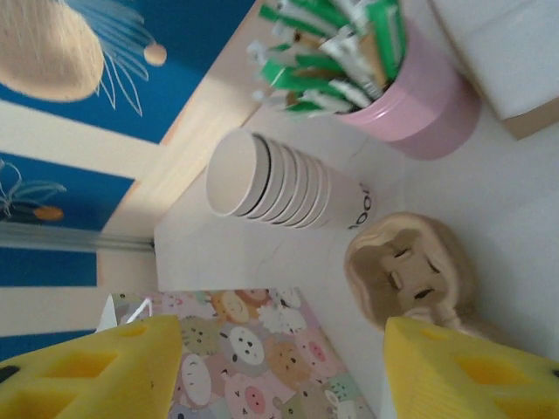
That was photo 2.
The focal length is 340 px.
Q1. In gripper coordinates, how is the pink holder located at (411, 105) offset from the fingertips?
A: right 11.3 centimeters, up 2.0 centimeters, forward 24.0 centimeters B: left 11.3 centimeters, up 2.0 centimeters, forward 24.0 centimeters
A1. A

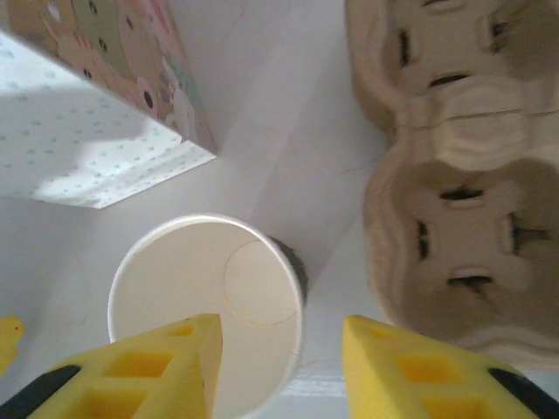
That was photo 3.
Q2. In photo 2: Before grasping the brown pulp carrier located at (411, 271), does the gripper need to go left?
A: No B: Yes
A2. A

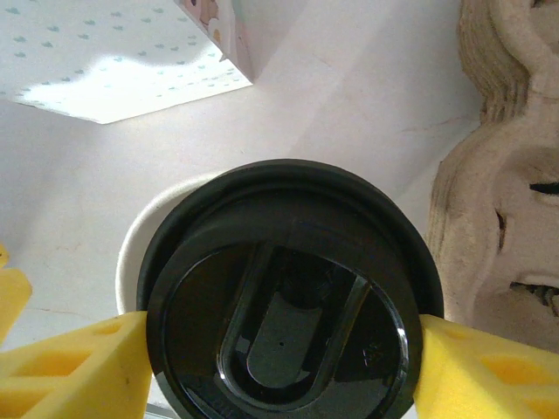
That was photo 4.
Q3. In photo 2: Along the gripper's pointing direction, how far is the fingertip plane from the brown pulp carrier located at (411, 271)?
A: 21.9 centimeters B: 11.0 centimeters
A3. A

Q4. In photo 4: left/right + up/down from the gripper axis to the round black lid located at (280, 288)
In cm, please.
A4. left 0.1 centimeters, up 1.7 centimeters

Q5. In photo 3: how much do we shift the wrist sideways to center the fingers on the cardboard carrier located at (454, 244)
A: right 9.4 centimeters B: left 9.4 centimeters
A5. A

